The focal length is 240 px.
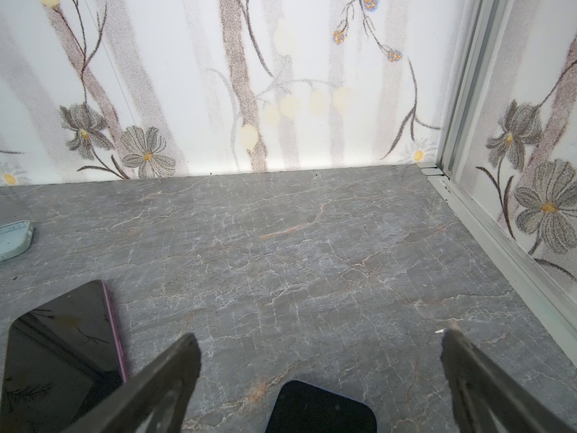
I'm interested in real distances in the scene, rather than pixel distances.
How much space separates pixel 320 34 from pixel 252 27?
0.363ft

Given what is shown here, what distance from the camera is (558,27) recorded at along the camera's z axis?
23.8 cm

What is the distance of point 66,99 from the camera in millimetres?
482

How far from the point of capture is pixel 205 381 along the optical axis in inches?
8.07

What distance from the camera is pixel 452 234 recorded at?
11.32 inches

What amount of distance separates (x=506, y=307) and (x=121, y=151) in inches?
25.50

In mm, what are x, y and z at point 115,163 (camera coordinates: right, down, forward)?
(-344, -101, 540)

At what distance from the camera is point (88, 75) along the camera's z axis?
1.500 feet

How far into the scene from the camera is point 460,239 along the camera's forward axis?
0.280 metres

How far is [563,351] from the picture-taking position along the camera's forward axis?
174 millimetres

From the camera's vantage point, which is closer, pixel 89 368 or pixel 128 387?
pixel 128 387

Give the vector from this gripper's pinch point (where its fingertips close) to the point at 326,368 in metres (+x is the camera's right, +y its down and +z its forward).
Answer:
(0.020, 0.066, 0.101)

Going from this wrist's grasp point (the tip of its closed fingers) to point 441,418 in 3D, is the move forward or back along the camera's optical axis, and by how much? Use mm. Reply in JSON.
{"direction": "forward", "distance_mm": 65}

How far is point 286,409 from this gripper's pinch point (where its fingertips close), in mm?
109

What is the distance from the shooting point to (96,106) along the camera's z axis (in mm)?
483

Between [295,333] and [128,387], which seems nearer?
[128,387]

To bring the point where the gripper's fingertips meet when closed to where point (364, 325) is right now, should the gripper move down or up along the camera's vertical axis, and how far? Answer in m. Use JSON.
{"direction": "down", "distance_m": 0.045}

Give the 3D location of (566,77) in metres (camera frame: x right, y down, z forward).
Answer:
(0.317, -0.149, 0.235)

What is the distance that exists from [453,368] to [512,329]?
180mm

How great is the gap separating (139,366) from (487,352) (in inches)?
11.25

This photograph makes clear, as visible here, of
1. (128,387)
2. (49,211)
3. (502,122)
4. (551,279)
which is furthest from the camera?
(49,211)

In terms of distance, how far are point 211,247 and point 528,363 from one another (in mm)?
330

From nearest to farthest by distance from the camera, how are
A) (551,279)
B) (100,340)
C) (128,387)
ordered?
1. (128,387)
2. (100,340)
3. (551,279)

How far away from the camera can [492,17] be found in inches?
12.65

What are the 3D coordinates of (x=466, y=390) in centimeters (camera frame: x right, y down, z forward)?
(5.9, 5.4, 7.6)

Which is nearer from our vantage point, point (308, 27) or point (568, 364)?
point (568, 364)

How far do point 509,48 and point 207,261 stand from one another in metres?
0.497
